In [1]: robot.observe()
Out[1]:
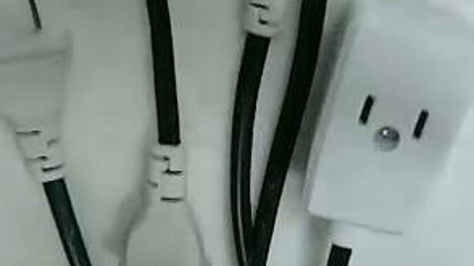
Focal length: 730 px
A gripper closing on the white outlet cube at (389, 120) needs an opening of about 3.1cm.
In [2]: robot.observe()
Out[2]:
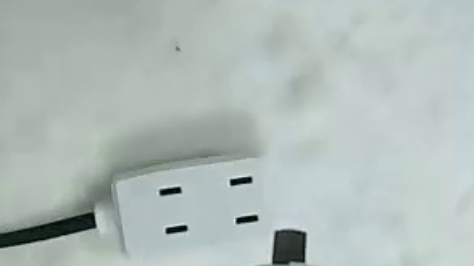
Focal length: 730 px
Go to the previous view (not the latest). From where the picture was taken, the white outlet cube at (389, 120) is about 16.3cm away.
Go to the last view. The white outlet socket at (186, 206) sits 24.5cm from the camera.
